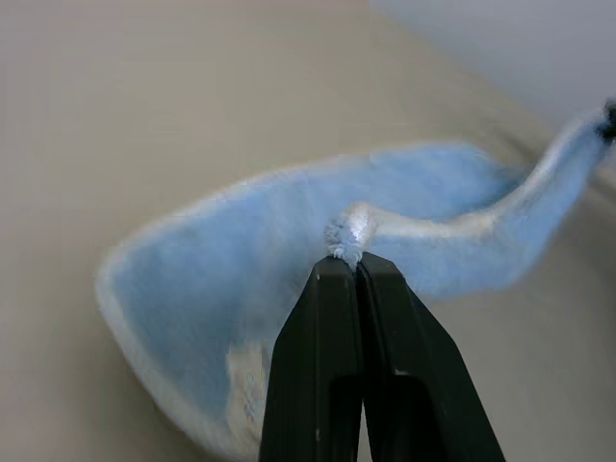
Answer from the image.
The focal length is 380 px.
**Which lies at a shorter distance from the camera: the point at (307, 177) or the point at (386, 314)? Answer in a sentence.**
For the point at (307, 177) versus the point at (386, 314), closer to the camera is the point at (386, 314).

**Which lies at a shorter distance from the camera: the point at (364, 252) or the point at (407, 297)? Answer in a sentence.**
For the point at (364, 252) versus the point at (407, 297), closer to the camera is the point at (407, 297).

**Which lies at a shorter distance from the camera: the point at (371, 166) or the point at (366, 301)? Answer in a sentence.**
For the point at (371, 166) versus the point at (366, 301), closer to the camera is the point at (366, 301).

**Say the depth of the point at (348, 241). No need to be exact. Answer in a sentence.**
From where the picture was taken, the point at (348, 241) is about 9 centimetres away.

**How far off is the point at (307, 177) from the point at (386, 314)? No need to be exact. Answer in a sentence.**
A straight line from the point at (386, 314) to the point at (307, 177) would be 20 centimetres long.

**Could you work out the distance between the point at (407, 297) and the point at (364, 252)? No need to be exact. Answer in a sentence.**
Taking depth into account, the point at (407, 297) and the point at (364, 252) are 2 centimetres apart.

